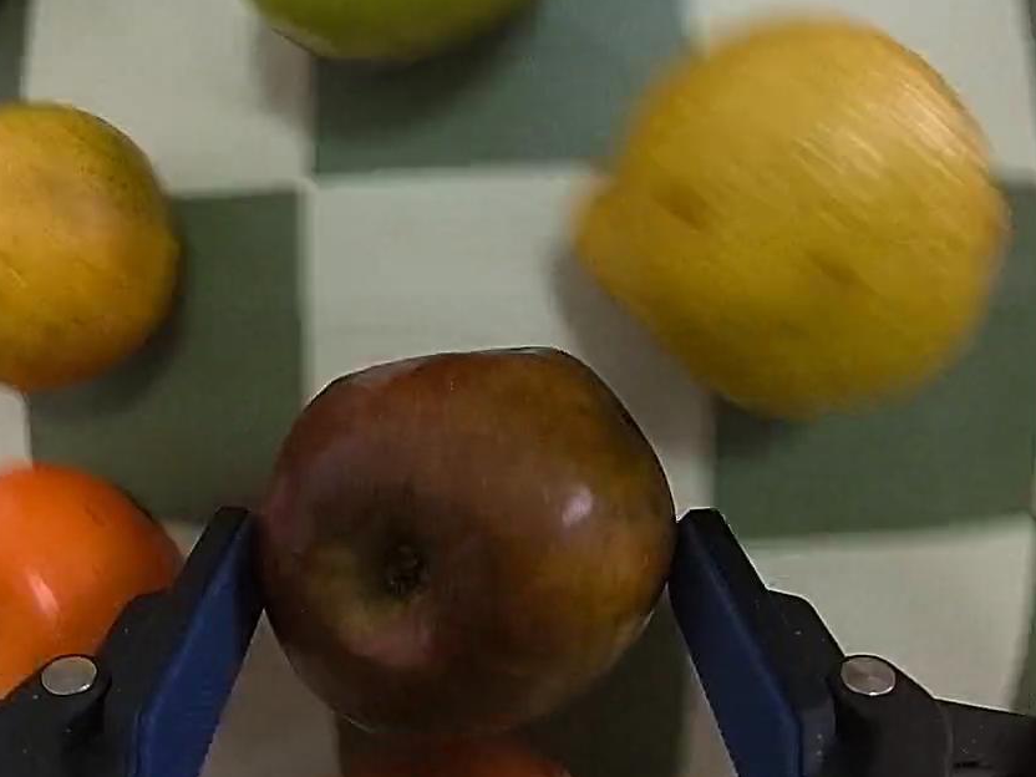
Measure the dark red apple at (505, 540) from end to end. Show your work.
True span: about 5.6 cm
Opposite edges: (259, 555), (673, 531)
Span in pixels = sqrt((673 - 259)^2 + (555 - 531)^2) = 415 px
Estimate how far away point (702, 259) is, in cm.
9.3
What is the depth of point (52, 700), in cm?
6.5
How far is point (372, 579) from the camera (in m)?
0.092
